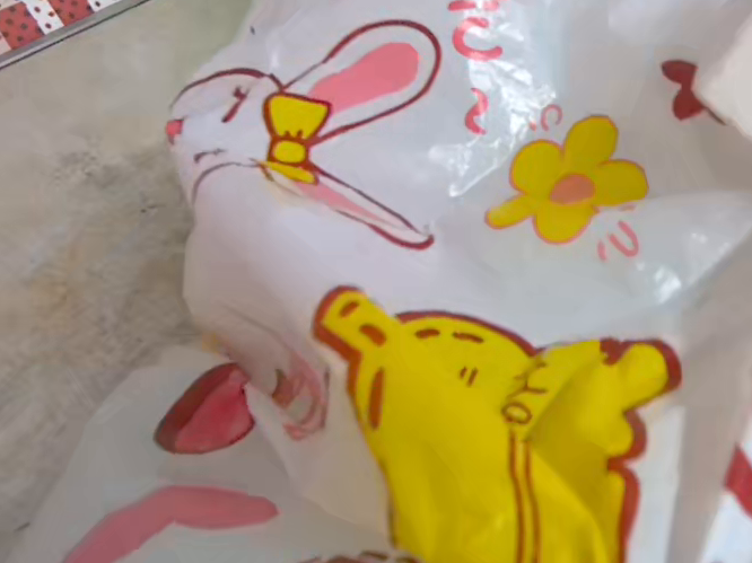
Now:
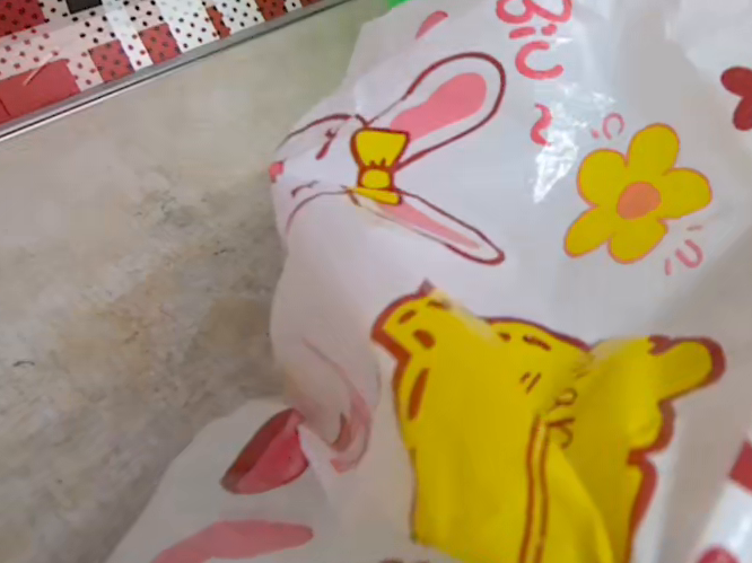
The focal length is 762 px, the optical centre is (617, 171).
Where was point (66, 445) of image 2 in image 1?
out of view
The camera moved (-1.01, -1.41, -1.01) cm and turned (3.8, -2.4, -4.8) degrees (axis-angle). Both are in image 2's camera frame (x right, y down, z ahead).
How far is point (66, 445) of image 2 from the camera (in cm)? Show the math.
Same point in image 1: out of view, so can't triangulate
Depth by eye ≈ 27.8 cm
